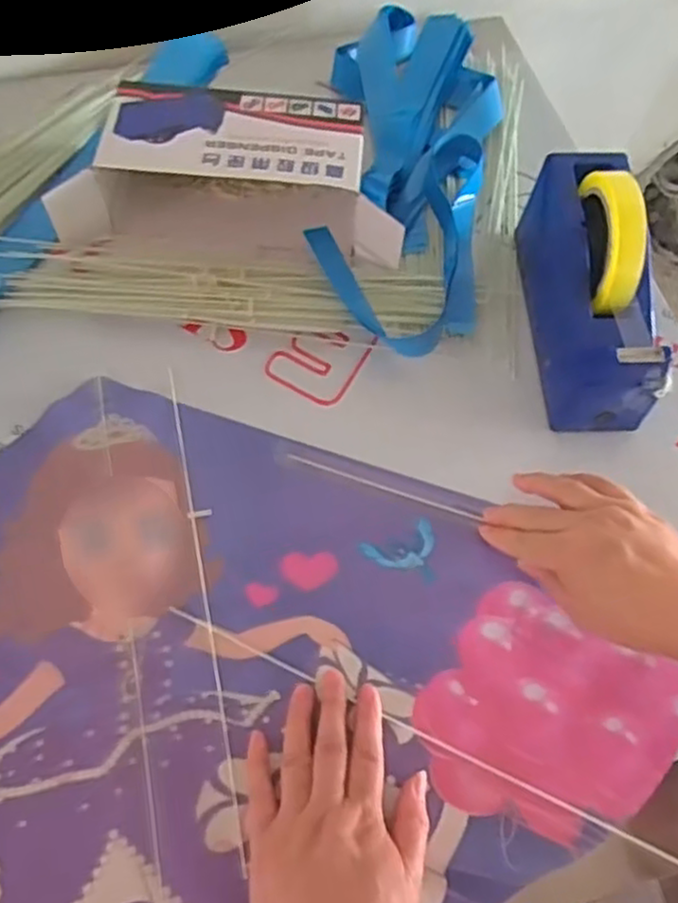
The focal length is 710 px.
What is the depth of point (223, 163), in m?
0.568
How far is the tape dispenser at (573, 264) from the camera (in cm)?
54.1
